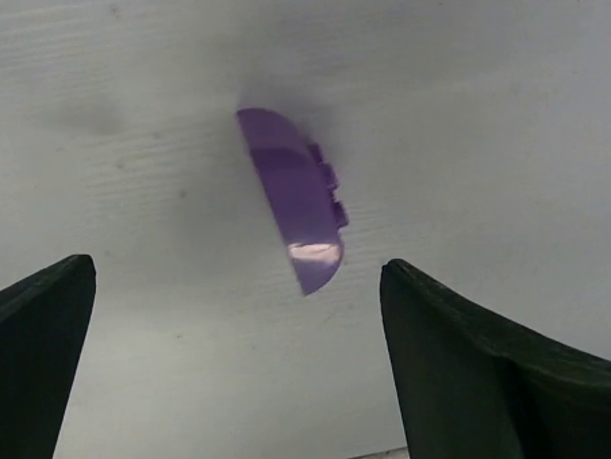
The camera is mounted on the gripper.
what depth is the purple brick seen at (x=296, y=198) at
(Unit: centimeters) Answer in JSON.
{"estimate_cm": 18.0}

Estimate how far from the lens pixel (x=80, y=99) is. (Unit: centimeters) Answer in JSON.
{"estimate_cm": 16.4}

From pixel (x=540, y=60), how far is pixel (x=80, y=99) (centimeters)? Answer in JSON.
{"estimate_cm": 16.1}

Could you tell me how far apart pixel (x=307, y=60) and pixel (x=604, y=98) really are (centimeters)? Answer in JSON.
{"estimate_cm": 12.0}

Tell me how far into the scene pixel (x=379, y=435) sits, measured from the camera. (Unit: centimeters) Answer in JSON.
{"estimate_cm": 30.6}

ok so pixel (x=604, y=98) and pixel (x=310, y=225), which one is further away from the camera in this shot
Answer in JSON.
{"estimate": "pixel (x=604, y=98)"}

